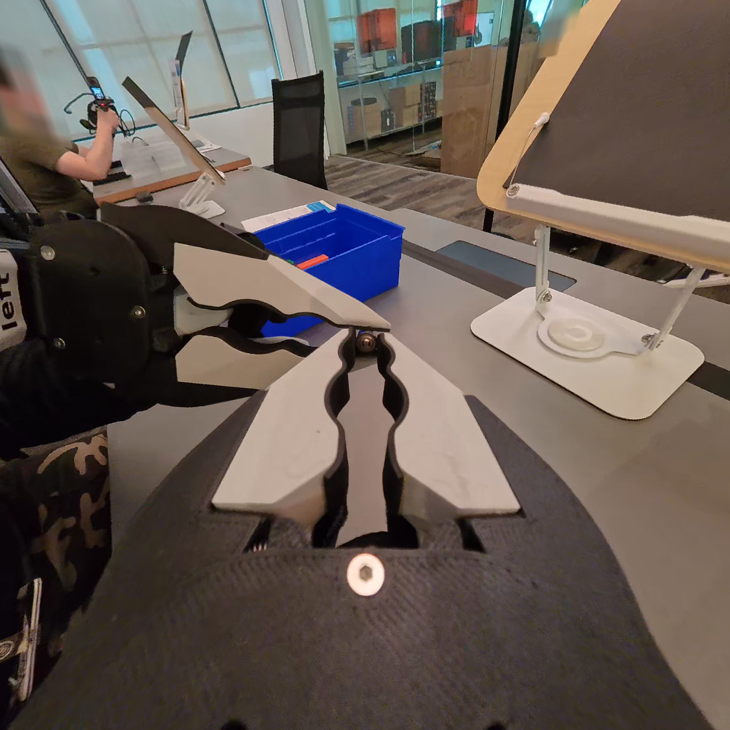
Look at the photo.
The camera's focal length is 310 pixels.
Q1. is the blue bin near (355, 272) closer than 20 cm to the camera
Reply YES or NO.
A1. NO

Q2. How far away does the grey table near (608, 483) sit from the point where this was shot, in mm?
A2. about 274 mm

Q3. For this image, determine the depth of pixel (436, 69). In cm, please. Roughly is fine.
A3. about 456 cm

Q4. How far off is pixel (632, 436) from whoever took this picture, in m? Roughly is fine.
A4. about 0.30 m

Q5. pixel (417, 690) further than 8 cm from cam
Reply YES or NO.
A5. NO

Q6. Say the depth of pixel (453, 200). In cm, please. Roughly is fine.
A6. about 274 cm

